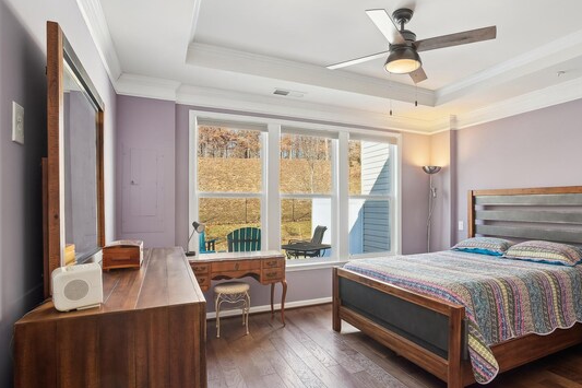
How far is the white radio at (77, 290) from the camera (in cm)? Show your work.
Edge pixels: (51, 287), (103, 287)
True size ~ 16.6 cm
Size in the image = 103 - 51 = 52 px
Focal length ~ 350 px
Depth = focal length * true size / size in the image = 350 * 16.6 / 52 = 111.7 cm
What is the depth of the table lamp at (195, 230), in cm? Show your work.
Edge pixels: (198, 221), (190, 256)
True size ~ 36.9 cm
Size in the image = sqrt((198 - 190)**2 + (256 - 221)**2) = 36 px
Depth = focal length * true size / size in the image = 350 * 36.9 / 36 = 358.8 cm
